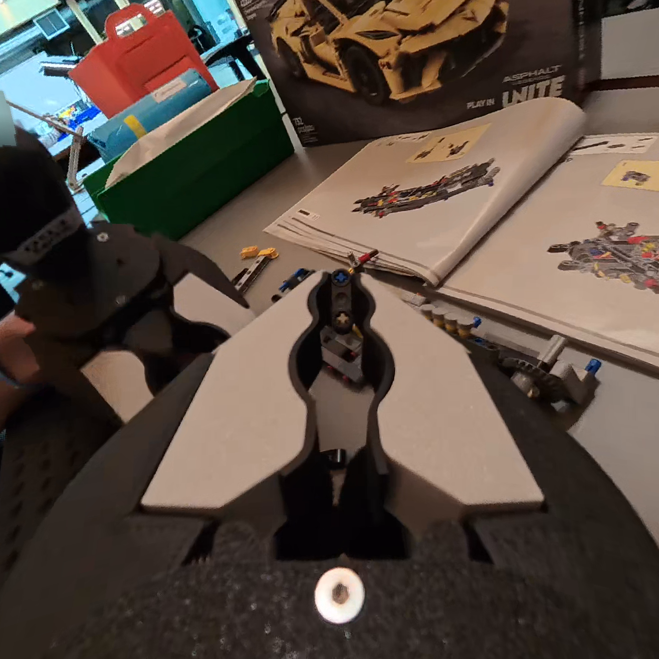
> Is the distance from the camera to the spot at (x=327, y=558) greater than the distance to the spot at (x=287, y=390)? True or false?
True.
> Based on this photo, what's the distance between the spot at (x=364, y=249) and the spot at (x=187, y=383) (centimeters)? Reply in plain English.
Going straight from the spot at (x=364, y=249) to the spot at (x=187, y=383) covers 26 centimetres.
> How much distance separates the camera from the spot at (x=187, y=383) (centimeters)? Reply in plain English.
In camera coordinates, the spot at (x=187, y=383) has a depth of 9 centimetres.
